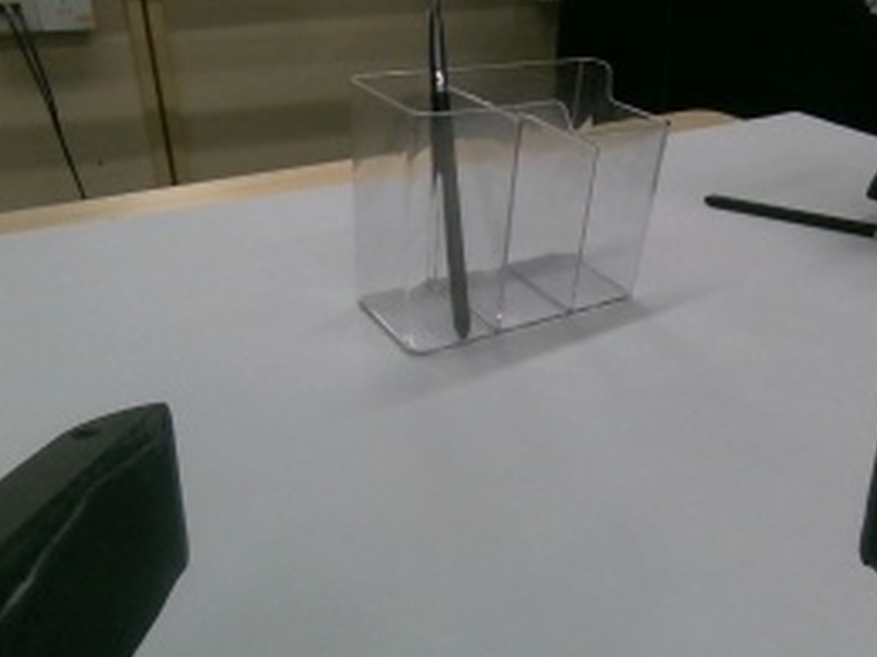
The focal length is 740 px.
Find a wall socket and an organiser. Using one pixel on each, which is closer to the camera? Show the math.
Wall socket: at (49, 18), depth ≈ 120.0 cm
Organiser: at (557, 150), depth ≈ 28.8 cm
Depths: 28.8 < 120.0
Closer: organiser
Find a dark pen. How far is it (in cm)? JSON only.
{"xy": [441, 123], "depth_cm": 25.5}
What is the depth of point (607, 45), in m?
1.410
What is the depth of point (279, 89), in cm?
150.0
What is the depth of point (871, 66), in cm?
110.4
